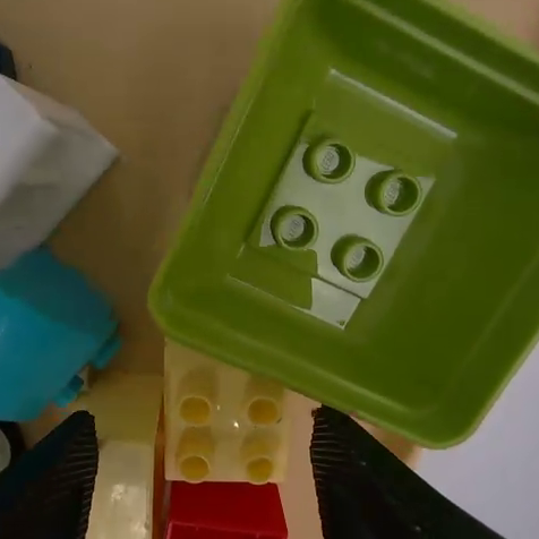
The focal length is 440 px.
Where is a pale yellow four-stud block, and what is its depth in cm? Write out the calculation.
Pixel: (228, 418)
Opposite edges: (164, 411), (287, 413)
Apparent size = √((287 - 164)² + (413 - 411)²) = 123 px
Real size ≈ 3.0 cm
Depth = focal length × real size / apparent size = 440 × 3.0 / 123 = 10.7 cm
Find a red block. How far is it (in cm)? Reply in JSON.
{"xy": [225, 508], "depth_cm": 11.9}
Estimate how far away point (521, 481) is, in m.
0.141
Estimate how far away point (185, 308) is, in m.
0.083
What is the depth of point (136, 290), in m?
0.126
